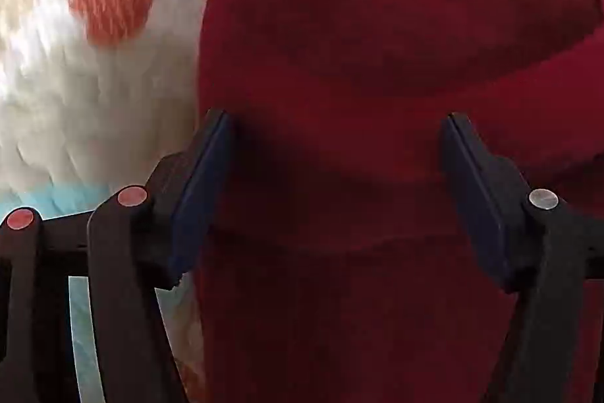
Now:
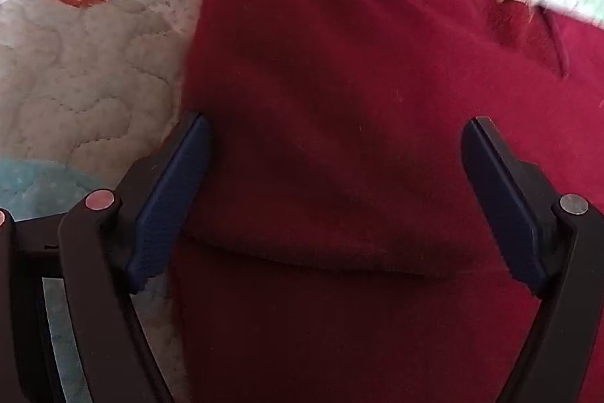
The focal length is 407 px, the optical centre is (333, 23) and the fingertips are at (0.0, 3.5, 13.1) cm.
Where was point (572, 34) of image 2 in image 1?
out of view
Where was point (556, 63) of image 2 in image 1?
[593, 36]
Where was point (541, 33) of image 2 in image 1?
[584, 3]
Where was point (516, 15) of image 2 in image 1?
out of view
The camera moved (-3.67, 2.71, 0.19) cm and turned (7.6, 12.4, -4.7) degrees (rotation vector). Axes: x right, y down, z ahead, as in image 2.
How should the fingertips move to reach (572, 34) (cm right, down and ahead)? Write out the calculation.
Match in image 1: out of view, so can't triangulate
Depth by eye ≈ 28.8 cm
Right of the camera ≈ 19.3 cm
Down from the camera ≈ 0.9 cm
From the fingertips = (right, down, depth) - fingertips = (19.3, 0.9, 28.8) - (0.0, 3.5, 13.1) = (19.3, -2.6, 15.7) cm
Would closing now pinch that exact spot? no
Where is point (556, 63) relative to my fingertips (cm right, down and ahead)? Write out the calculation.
Match in image 1: (593, 36)
Lens distortion: too large to triangulate
Depth by eye ≈ 25.1 cm
Right of the camera ≈ 15.4 cm
Down from the camera ≈ 2.8 cm
From the fingertips = (right, down, depth) - fingertips = (15.4, 2.8, 25.1) - (0.0, 3.5, 13.1) = (15.4, -0.7, 12.0) cm
Would closing now pinch that exact spot? no
